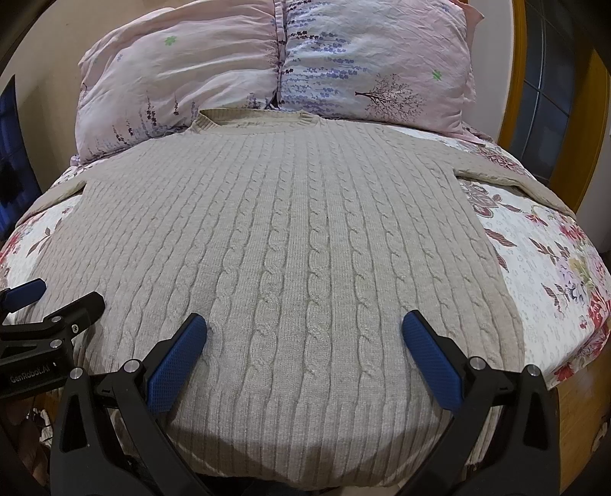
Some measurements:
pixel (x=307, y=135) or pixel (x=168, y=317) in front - Pixel (x=168, y=317)
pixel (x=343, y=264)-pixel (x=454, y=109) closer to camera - Pixel (x=343, y=264)
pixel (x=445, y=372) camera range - 6.5 cm
